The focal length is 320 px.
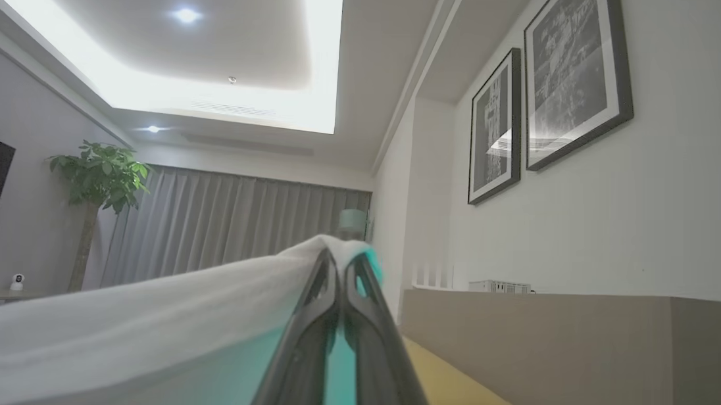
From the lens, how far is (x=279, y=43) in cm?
246.0

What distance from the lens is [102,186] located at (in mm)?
2900

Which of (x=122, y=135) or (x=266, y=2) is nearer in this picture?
(x=266, y=2)

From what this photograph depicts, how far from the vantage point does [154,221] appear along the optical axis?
3.708 m

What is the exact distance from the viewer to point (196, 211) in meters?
3.808

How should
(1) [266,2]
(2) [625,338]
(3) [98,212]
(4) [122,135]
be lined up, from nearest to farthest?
(2) [625,338], (1) [266,2], (3) [98,212], (4) [122,135]

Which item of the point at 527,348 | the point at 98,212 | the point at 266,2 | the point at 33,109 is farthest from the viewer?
the point at 98,212

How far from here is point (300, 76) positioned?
9.137ft

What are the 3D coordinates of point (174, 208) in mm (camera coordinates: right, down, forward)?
(-2250, 71, 3777)

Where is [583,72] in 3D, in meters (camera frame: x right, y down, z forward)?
(0.677, -0.395, 1.047)

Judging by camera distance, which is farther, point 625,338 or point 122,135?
point 122,135

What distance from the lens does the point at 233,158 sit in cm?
395.7

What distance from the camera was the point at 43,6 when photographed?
2209mm

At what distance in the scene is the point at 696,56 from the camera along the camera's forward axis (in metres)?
0.721

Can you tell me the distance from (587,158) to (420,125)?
4.259 feet

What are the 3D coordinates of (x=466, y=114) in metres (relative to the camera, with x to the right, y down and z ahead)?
(0.636, -0.533, 2.057)

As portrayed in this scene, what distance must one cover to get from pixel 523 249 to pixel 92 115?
154.24 inches

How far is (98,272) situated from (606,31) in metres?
4.518

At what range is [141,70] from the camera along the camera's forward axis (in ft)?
9.507

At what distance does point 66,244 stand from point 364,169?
3.244 metres

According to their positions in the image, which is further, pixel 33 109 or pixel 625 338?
pixel 33 109

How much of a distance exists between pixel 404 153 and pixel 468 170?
60.0 centimetres

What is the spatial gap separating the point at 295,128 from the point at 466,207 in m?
2.060
